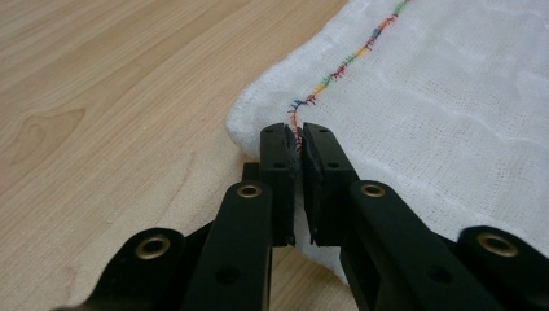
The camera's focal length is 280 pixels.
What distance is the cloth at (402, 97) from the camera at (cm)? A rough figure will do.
Close to 14 cm.
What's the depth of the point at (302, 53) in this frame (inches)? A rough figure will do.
6 in from the camera.
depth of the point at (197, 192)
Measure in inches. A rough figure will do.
The point at (197, 192) sits about 5 in away.
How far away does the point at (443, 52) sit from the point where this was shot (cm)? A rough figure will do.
The camera is 16 cm from the point at (443, 52).
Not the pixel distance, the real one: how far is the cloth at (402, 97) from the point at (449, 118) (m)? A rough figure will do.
approx 0.03 m
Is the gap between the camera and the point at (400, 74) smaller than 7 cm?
no
